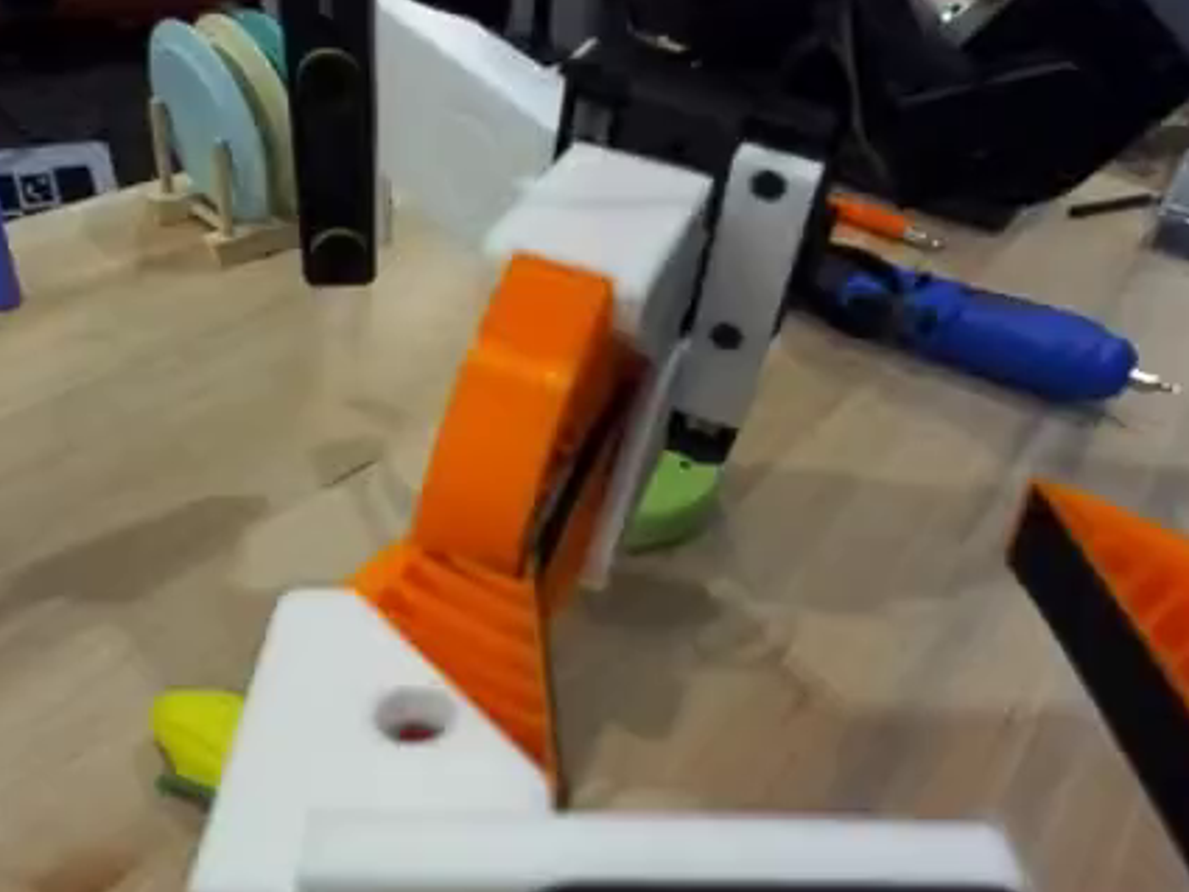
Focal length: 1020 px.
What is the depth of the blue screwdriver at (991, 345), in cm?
54.1
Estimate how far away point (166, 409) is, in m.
0.477
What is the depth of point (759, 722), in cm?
36.5
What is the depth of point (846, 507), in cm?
47.0
